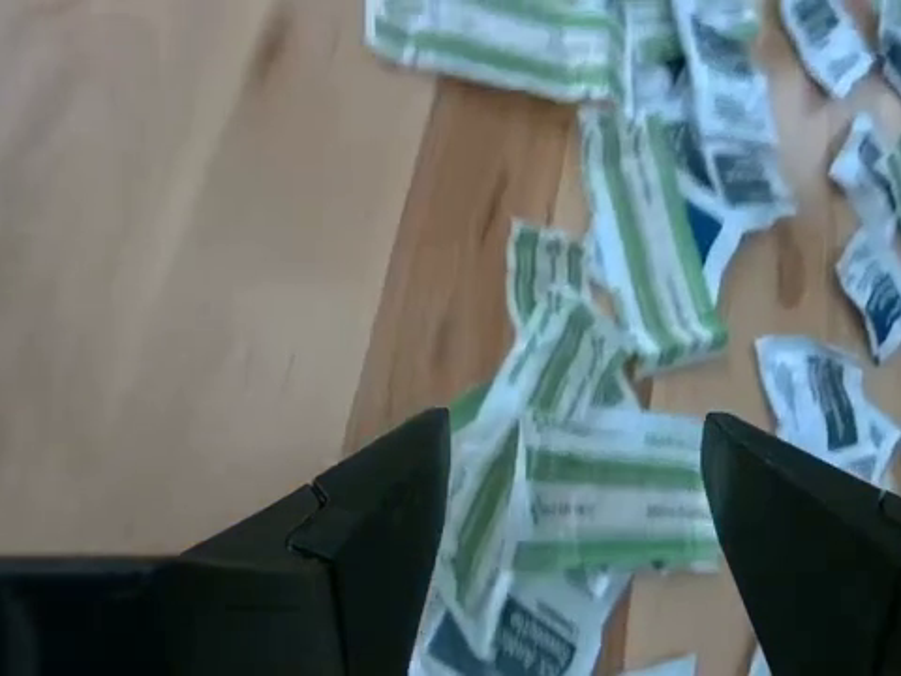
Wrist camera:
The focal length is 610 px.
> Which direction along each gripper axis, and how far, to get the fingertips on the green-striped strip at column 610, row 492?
Right by 0.012 m; down by 0.038 m; forward by 0.044 m.
